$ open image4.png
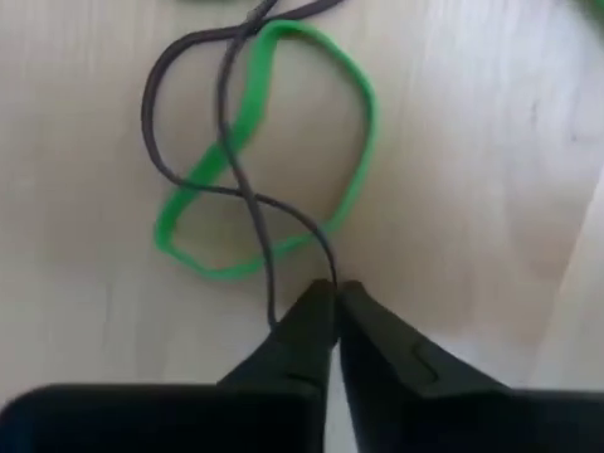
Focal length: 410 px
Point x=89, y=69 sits 10.1 centimetres from the camera.
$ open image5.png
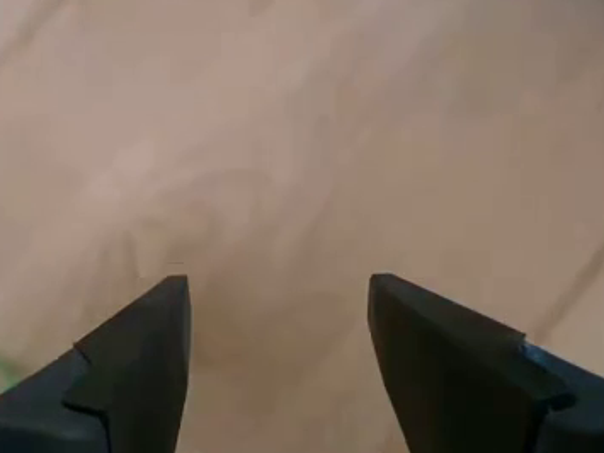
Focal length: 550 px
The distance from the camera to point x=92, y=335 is 7.4 centimetres.
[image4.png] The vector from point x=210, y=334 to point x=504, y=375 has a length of 7.7 centimetres.
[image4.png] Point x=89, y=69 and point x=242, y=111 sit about 4.1 centimetres from each other.
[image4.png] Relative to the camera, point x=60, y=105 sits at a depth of 10.4 centimetres.
